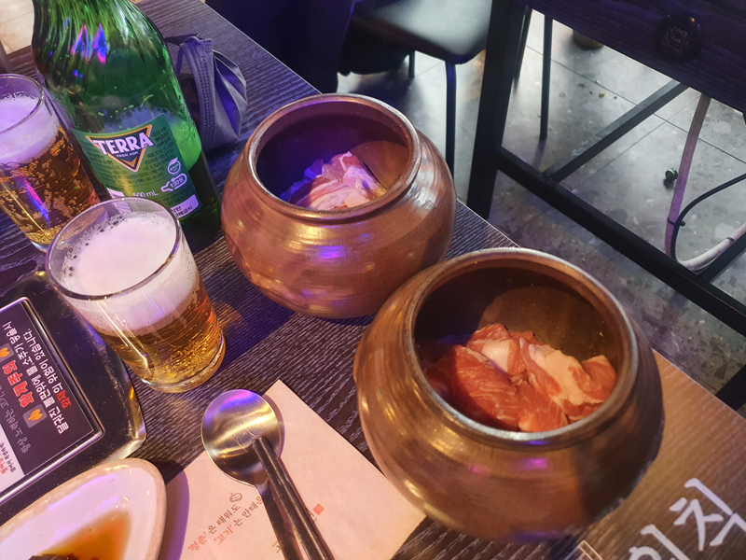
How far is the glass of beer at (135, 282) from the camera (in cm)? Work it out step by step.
Edges: (77, 215), (220, 363)
True size ~ 12.3 cm
Size in pixels = sqrt((220 - 77)**2 + (363 - 215)**2) = 206 px
Focal length ~ 560 px
Depth = focal length * true size / size in pixels = 560 * 12.3 / 206 = 33.4 cm
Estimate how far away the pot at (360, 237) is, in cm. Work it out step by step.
Edges: (220, 205), (455, 205)
True size ~ 16.3 cm
Size in pixels = 455 - 220 = 235 px
Depth = focal length * true size / size in pixels = 560 * 16.3 / 235 = 38.8 cm
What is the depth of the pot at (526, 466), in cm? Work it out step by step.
Edges: (356, 398), (663, 398)
True size ~ 16.8 cm
Size in pixels = 663 - 356 = 307 px
Depth = focal length * true size / size in pixels = 560 * 16.8 / 307 = 30.6 cm
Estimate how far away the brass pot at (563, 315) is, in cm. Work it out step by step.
Edges: (356, 399), (663, 399)
True size ~ 16.8 cm
Size in pixels = 663 - 356 = 307 px
Depth = focal length * true size / size in pixels = 560 * 16.8 / 307 = 30.6 cm
